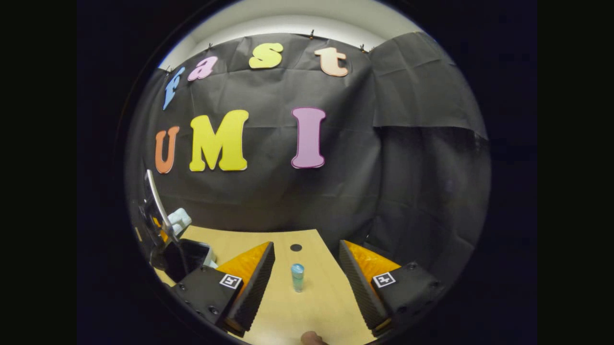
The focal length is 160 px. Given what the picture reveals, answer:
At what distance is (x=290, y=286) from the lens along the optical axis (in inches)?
17.59

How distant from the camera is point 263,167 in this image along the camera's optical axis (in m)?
0.698

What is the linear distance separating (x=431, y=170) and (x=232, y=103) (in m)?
1.014

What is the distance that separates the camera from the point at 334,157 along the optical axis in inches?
30.28

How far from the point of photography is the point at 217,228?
742mm

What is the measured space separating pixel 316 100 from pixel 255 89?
0.309m

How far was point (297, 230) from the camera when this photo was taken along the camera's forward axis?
830mm

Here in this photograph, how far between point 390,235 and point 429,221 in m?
0.269

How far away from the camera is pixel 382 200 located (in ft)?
2.782

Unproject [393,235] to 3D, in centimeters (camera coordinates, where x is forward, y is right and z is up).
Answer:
(78.2, 51.9, -32.3)

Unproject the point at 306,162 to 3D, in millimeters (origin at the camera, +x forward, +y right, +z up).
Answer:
(729, 8, 132)

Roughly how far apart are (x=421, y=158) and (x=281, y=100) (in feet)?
2.461

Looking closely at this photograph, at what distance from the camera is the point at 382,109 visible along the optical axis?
705 mm

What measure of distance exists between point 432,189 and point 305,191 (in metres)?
0.643

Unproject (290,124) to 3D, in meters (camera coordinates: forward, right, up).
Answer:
(0.674, -0.066, 0.329)

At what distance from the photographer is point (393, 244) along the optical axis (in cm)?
77.6

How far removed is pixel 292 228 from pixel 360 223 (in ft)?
1.389

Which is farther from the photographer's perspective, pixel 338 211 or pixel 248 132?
pixel 338 211

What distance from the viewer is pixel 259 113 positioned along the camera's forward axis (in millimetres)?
634
